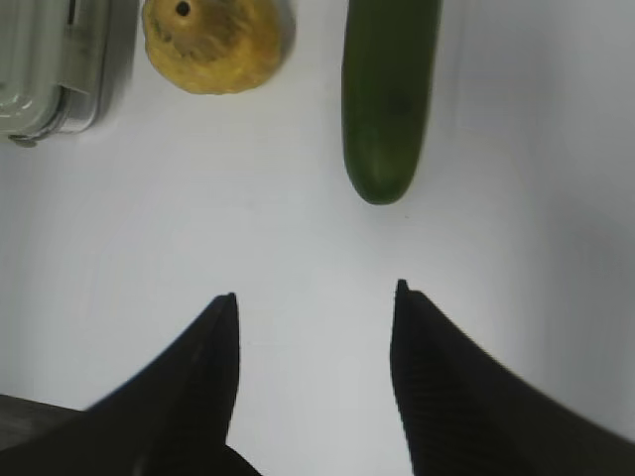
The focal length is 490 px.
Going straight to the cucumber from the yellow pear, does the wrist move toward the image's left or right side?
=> right
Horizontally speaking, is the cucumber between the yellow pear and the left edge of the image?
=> no
